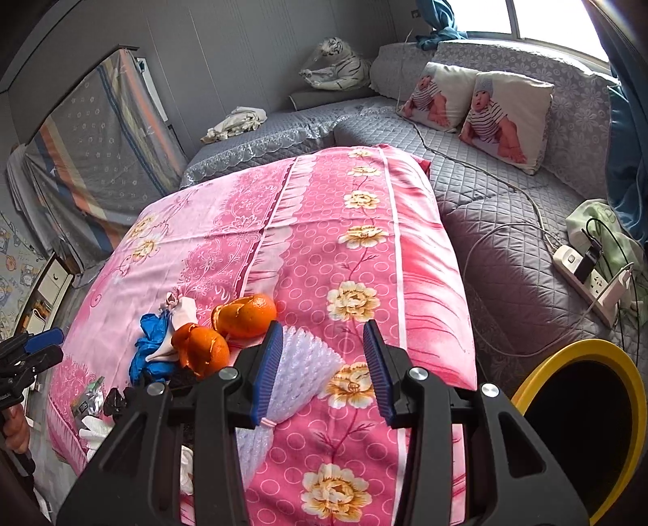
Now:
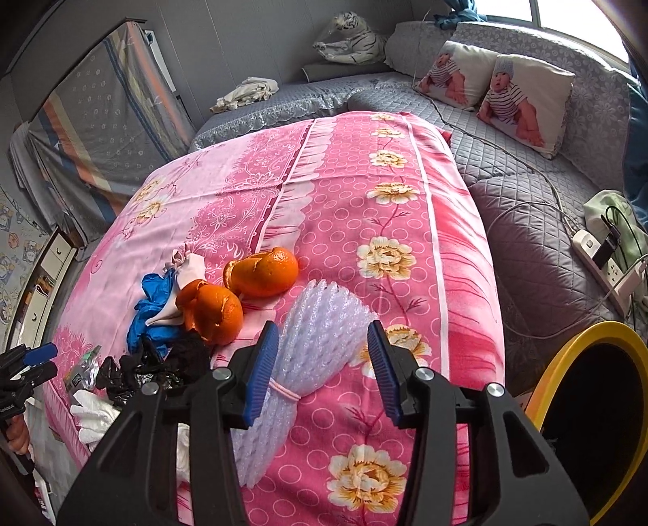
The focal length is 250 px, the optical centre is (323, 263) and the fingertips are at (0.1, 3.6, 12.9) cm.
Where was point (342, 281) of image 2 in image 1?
[314, 323]
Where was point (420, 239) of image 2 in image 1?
[385, 282]
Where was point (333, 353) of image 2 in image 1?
[301, 388]
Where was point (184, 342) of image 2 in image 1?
[179, 377]
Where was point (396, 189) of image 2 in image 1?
[366, 232]
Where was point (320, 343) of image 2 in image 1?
[289, 380]
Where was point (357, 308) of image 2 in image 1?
[321, 350]
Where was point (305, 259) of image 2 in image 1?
[283, 303]
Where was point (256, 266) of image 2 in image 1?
[239, 312]
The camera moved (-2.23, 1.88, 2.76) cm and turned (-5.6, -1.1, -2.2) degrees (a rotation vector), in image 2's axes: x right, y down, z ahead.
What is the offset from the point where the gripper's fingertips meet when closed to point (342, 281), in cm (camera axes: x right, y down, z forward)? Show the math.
In image 1: (314, 323)
Lens distortion: small
Without the rotation = (314, 323) rotated by (5.6, 1.1, 2.2) degrees = (317, 297)
Disparity in x = 317 - 342 = -25 px
Pixels from centre = 317 - 323 = -6 px
Depth = (focal length × move right - pixels from centre × move ahead) / disparity = (250 × (-2.23) - (-6) × 2.76) / (-25) = (-557.5 - (-16.56)) / (-25) = -540.94 / (-25) = 21.6 cm
Right of the camera = (x - centre x) × depth / focal length = (342 - 323) × 21.6 / 250 = 1.6 cm
Down from the camera = (y - centre y) × depth / focal length = (281 - 263) × 21.6 / 250 = 1.6 cm
Offset = (right, down, depth) - fingertips = (1.6, 1.6, 21.6) - (0.1, 3.6, 12.9) = (1.5, -2.0, 8.7) cm
If I closed now, would that point be between the fingertips? no
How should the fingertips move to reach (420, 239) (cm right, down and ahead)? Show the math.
In image 1: (385, 282)
Lens distortion: too large to triangulate
Depth ≈ 21.5 cm
Right of the camera ≈ 8.8 cm
Down from the camera ≈ -2.1 cm
Offset = (right, down, depth) - fingertips = (8.8, -2.1, 21.5) - (0.1, 3.6, 12.9) = (8.7, -5.7, 8.6) cm
If I closed now, would that point be between the fingertips? no
